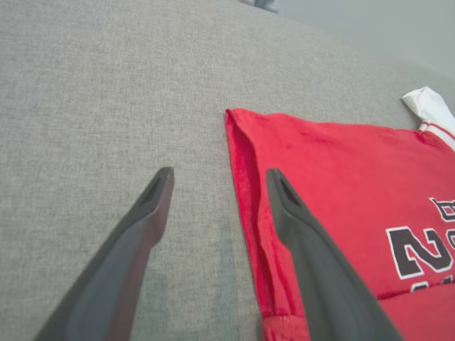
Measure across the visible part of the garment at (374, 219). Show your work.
Real span ≈ 17.8 cm
Opposite edges: (357, 125), (393, 315)
Apparent span = √((393 − 357)² + (315 − 125)²) = 193 px
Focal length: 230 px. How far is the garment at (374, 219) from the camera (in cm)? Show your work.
Distance from the camera = focal length × real span ÷ apparent span = 230 × 17.8 ÷ 193 = 21.2 cm
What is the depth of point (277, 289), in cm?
15.3
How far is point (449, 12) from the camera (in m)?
0.618
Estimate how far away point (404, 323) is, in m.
0.173
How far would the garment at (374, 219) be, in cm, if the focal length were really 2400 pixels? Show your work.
Distance from the camera = focal length × real span ÷ apparent span = 2400 × 17.8 ÷ 193 = 221.3 cm
